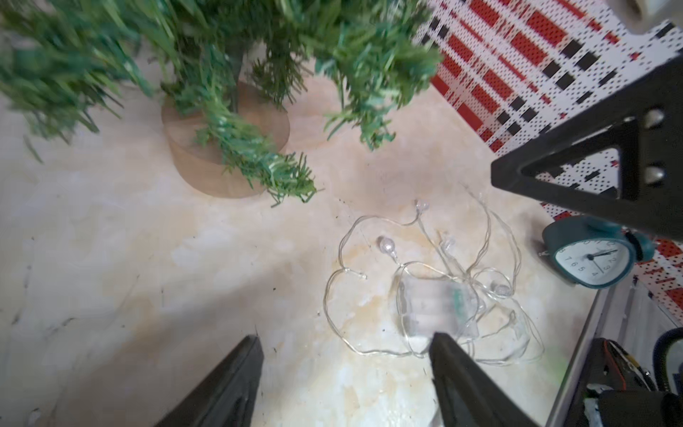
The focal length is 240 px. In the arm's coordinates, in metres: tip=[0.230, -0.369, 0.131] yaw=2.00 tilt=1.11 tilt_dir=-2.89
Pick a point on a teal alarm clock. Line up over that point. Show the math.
Teal alarm clock: at (594, 252)
Where the gripper would land: (293, 368)
Offset right in the picture ≈ 0.368 m
Offset up in the picture ≈ 0.124 m
Picture right, in the arm's axes = (cos(yaw), sin(yaw)) = (cos(2.00), sin(2.00)) = (-0.416, 0.909)
Picture up, in the arm's axes = (-sin(yaw), cos(yaw)) = (-0.909, -0.416)
Move = offset right * picture right + offset up * picture up = 0.368 * (-0.416, 0.909) + 0.124 * (-0.909, -0.416) = (-0.266, 0.283) m
New position = tip + move = (0.230, -0.369) + (-0.266, 0.283) = (-0.036, -0.086) m
Length of the move = sqrt((-0.266)^2 + 0.283^2) = 0.388 m
Already lined up (within 0.02 m)? 0.388 >= 0.02, so no
